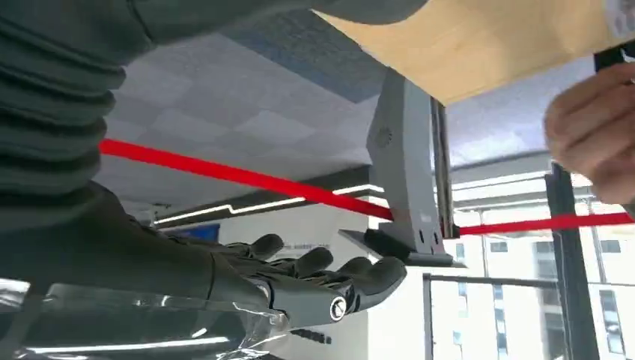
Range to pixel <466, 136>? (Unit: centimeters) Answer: 257.9
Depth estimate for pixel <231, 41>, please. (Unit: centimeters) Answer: 161.1
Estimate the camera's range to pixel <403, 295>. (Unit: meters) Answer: 3.352
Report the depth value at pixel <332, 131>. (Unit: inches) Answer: 101.6
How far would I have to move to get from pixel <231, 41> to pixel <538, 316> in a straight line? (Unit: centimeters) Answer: 346.7
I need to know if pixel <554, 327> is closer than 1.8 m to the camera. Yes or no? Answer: No
